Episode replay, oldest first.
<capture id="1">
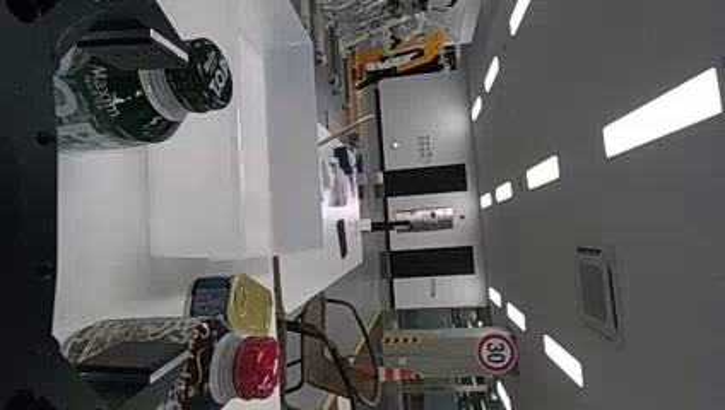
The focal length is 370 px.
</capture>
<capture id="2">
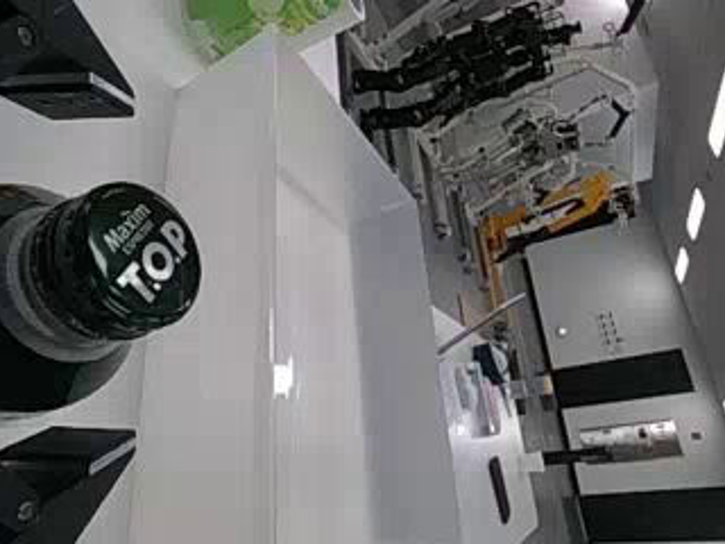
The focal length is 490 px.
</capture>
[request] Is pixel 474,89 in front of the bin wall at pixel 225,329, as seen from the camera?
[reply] Nope.
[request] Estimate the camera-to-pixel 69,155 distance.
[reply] Approximately 258 mm.
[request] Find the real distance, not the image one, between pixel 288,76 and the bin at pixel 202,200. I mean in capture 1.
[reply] Approximately 336 mm.
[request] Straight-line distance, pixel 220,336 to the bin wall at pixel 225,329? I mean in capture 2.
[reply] Approximately 4 mm.
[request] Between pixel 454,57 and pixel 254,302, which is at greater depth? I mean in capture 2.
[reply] Pixel 454,57.
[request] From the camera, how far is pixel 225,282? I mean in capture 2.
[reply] Approximately 255 mm.
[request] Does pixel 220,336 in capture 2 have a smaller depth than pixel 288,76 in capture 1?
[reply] Yep.
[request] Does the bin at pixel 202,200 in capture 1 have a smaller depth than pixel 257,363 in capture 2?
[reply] Nope.
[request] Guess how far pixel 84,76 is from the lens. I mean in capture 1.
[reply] Approximately 180 mm.
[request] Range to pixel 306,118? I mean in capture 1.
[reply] Approximately 570 mm.
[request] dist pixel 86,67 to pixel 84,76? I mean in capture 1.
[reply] Approximately 4 mm.
